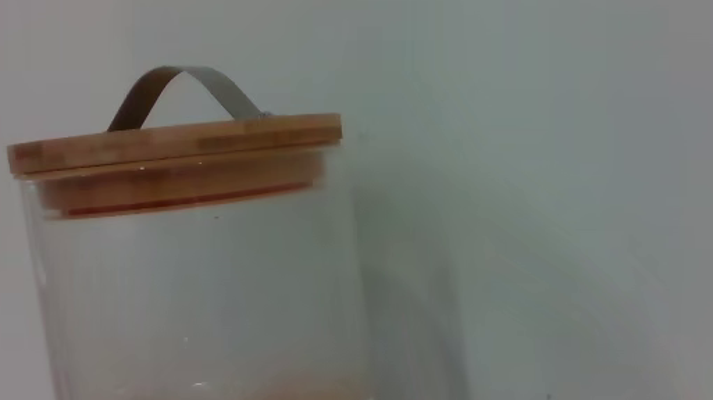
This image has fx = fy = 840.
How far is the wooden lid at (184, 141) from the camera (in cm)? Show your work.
True size ≈ 14.3 cm
Edges: (9, 161), (341, 125)
Apparent size = √((341 - 9)² + (161 - 125)²) = 334 px
Distance from the camera = focal length × true size / apparent size = 840 × 14.3 / 334 = 36.0 cm
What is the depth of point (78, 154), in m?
0.34
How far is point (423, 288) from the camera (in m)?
0.49
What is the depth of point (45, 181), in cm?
35.8
